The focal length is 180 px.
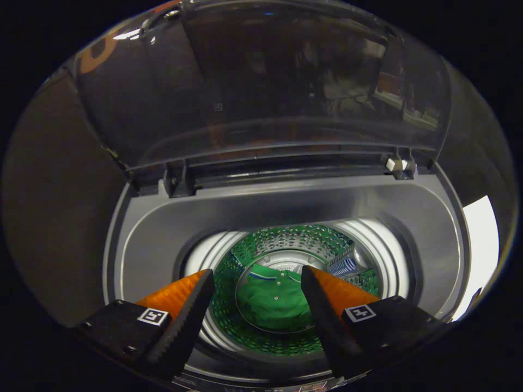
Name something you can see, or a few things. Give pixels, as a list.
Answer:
- green polo shirt [274, 300]
- clear smoky lid [263, 82]
- top-loading washing machine [281, 203]
- perforated metal drum [285, 239]

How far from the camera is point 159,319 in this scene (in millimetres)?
55

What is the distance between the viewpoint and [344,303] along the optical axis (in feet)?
0.261

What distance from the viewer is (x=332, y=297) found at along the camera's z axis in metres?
0.089

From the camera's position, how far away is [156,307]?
0.071 m

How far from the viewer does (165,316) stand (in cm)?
5.9

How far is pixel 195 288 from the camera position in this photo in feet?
0.345

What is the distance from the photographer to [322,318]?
0.074 metres
